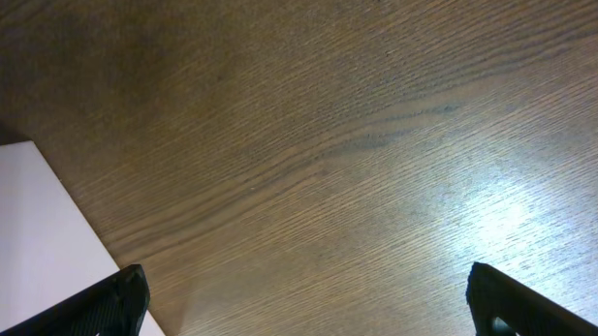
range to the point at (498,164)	21.5 cm
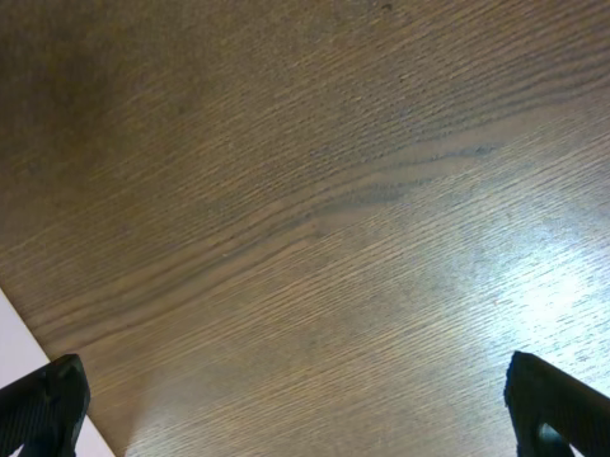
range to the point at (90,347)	22.7 cm
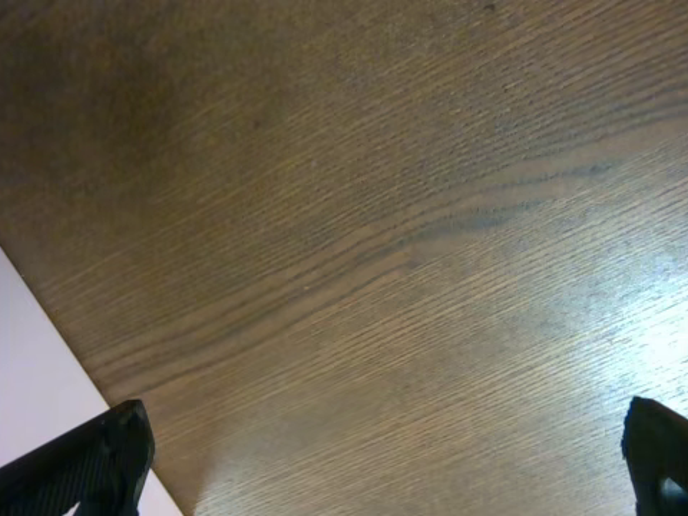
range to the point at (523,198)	20.4 cm
